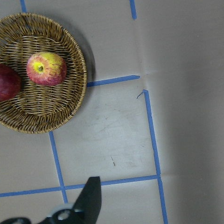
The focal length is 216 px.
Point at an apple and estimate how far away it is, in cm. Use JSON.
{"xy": [46, 69], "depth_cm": 41.1}
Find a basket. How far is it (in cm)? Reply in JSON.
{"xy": [41, 124], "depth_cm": 47.8}
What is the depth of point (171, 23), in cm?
45.5
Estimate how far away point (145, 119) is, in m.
0.486
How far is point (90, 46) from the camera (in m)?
0.472
